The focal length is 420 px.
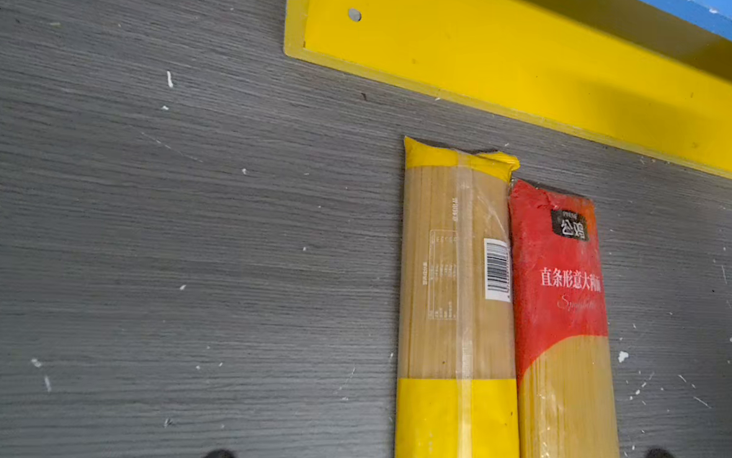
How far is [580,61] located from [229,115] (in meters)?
0.29

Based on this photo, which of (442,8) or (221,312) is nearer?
(221,312)

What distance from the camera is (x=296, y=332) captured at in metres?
0.26

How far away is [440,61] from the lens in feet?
1.03

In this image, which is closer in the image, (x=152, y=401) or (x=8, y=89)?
(x=152, y=401)

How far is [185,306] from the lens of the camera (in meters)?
0.25

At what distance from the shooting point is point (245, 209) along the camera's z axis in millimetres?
270

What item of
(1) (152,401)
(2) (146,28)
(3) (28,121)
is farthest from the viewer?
(2) (146,28)

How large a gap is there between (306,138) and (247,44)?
0.07 m

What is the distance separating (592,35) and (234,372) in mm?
386

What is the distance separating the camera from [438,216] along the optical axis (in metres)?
0.27

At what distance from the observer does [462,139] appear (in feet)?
1.04

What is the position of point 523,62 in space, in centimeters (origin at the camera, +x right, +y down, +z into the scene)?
(13.3, -12.9, 33.3)

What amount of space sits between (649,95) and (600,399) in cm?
27.2

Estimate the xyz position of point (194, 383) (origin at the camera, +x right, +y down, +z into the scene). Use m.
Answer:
(-0.090, 0.079, 0.243)

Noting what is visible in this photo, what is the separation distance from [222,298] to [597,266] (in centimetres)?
25.6

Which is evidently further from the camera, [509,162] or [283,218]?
[509,162]

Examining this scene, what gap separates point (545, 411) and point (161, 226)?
9.99 inches

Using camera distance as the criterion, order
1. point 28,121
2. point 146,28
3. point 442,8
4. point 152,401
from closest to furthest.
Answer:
point 152,401 → point 28,121 → point 146,28 → point 442,8

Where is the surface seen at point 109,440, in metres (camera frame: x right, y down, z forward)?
(-0.125, 0.099, 0.230)

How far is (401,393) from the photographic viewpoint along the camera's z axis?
9.90 inches

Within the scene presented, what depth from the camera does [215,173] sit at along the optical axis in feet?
0.89

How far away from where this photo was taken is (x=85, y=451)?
22.7cm
